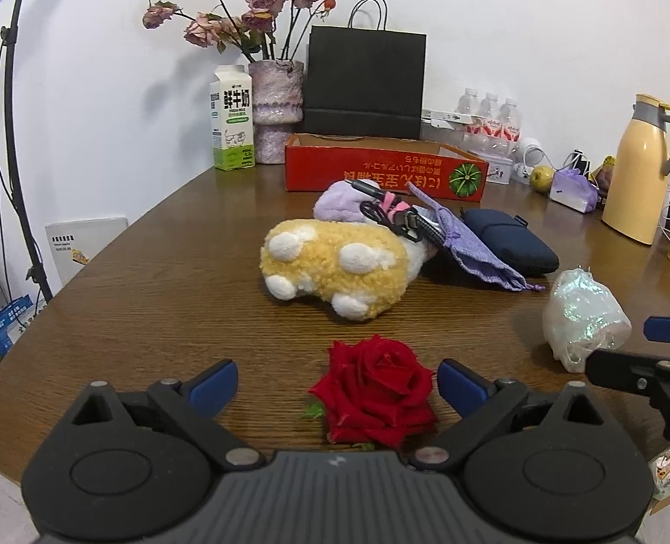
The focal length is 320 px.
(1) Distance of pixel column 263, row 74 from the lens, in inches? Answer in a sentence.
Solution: The distance between the lens and pixel column 263, row 74 is 22.9 inches.
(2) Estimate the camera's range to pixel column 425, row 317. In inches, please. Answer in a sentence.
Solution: In camera coordinates, pixel column 425, row 317 has a depth of 8.7 inches.
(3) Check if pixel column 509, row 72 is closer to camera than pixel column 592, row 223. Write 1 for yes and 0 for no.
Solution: 0
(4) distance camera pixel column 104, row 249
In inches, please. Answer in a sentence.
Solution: The camera sees pixel column 104, row 249 at a depth of 12.0 inches.
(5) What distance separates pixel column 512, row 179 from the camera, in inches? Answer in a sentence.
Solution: The estimated depth of pixel column 512, row 179 from the camera is 30.5 inches.
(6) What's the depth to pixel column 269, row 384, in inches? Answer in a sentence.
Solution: Pixel column 269, row 384 sits 6.5 inches from the camera.
